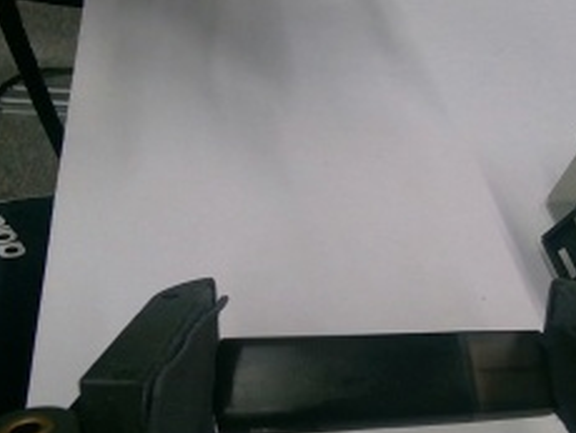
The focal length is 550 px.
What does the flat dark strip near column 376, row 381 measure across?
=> 1.4cm.
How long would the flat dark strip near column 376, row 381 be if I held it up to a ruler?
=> 5.2cm.
